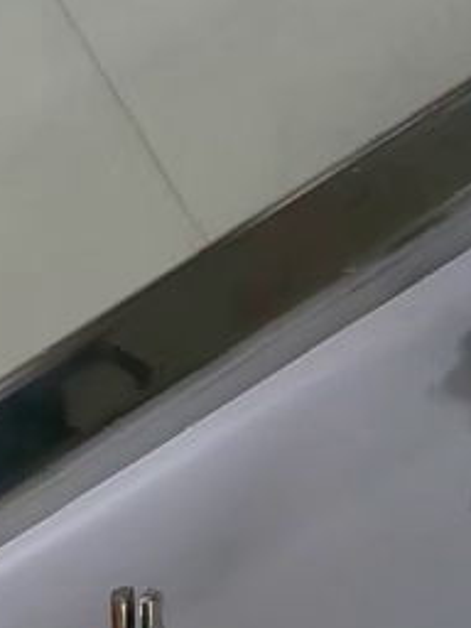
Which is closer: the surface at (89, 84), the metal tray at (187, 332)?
The metal tray at (187, 332) is nearer the lens.
